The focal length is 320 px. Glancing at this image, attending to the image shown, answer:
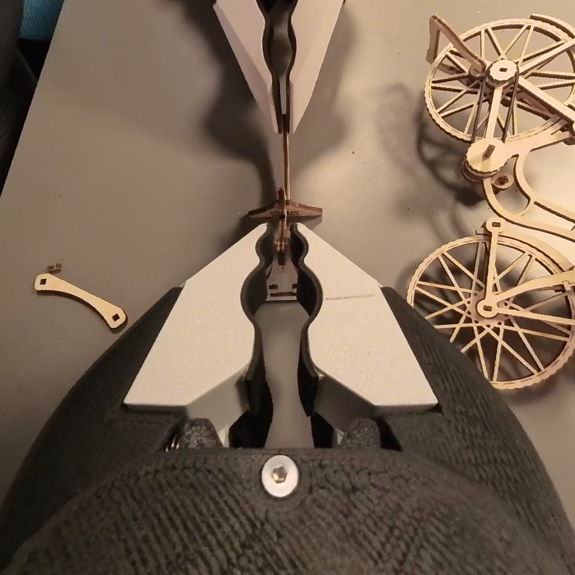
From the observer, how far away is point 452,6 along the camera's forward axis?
197mm

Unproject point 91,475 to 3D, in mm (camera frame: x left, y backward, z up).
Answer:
(33, -57, -31)

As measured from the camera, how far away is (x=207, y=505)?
0.165ft

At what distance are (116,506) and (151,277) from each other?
0.435ft

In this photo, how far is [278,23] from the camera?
202 millimetres

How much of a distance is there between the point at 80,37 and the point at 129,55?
46 mm

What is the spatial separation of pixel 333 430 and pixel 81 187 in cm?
19.2

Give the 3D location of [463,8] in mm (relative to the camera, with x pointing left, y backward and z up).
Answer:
(-118, -196, 189)

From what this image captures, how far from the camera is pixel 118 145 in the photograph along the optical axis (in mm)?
187

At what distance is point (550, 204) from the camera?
0.14m

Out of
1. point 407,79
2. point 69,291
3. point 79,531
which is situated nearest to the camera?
point 79,531

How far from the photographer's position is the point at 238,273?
0.10m

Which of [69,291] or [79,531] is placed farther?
[69,291]

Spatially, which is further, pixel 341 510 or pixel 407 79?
pixel 407 79

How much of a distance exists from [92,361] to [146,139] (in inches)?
5.17

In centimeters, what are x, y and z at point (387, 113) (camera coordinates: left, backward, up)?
(-6.0, -18.2, 10.6)

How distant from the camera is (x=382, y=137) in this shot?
0.586 feet

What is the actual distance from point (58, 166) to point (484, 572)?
0.804 feet

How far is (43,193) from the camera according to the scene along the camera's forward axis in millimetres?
182

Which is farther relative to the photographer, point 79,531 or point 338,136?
point 338,136

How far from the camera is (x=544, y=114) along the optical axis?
0.14 metres

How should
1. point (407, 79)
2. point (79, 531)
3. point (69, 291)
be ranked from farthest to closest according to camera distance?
point (407, 79) > point (69, 291) > point (79, 531)

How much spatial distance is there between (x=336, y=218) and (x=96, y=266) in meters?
0.13
